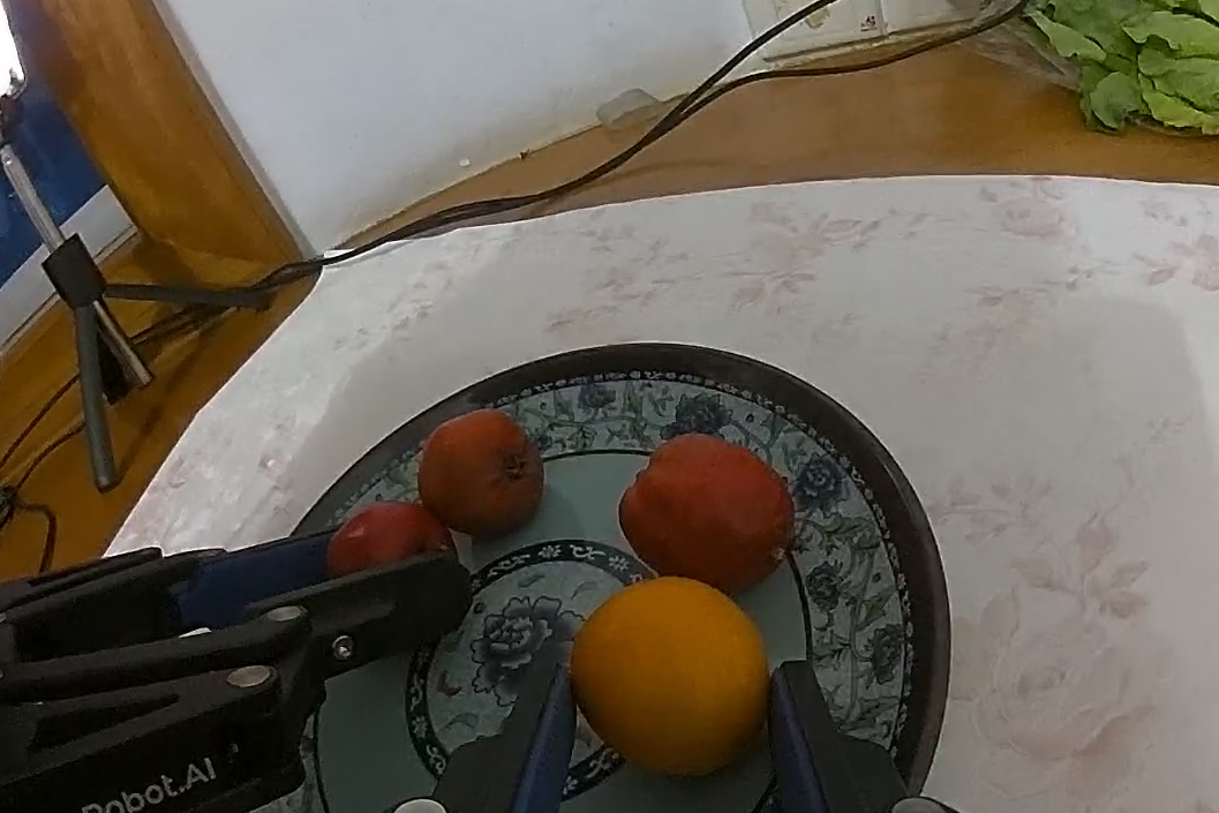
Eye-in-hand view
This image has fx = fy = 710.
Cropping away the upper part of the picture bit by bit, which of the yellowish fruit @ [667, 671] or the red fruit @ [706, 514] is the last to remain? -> The yellowish fruit.
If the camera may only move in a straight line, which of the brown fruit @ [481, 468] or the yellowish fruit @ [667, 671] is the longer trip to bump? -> The brown fruit.
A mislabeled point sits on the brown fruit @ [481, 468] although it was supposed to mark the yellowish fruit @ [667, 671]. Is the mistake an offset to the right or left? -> Left.
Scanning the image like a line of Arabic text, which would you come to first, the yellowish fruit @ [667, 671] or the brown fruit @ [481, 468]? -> The yellowish fruit.
